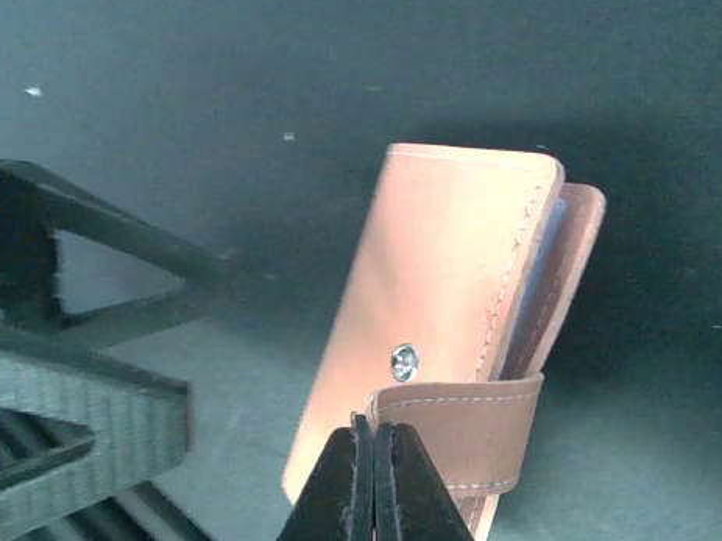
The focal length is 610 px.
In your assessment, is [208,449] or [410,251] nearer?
[410,251]

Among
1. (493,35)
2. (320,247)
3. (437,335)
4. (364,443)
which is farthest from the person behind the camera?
(320,247)

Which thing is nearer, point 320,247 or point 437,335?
point 437,335

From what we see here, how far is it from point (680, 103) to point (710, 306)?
0.173ft

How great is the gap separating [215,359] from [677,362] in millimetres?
149

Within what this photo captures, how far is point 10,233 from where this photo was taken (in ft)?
0.586

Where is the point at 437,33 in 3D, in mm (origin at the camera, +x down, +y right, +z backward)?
(-75, 24, -191)

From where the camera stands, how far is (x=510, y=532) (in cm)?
16.9

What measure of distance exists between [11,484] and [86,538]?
0.162 metres

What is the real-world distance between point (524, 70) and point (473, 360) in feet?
0.315

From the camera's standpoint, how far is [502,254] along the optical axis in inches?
4.83

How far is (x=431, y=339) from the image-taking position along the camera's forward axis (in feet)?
0.439

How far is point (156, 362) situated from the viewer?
0.780 ft

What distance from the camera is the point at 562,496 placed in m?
0.164

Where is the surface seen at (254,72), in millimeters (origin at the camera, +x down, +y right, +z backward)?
(-74, -40, -225)

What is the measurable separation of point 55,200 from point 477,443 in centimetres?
13.9

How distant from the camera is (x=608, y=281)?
0.162 meters

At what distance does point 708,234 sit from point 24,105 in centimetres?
29.7

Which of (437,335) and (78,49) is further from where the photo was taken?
(78,49)

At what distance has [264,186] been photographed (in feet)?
0.716

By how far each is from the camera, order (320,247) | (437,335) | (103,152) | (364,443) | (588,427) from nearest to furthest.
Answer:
1. (364,443)
2. (437,335)
3. (588,427)
4. (320,247)
5. (103,152)

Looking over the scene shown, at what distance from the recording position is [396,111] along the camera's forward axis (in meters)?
0.195

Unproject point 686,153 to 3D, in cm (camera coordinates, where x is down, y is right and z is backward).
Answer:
(-3.0, 8.4, -15.5)
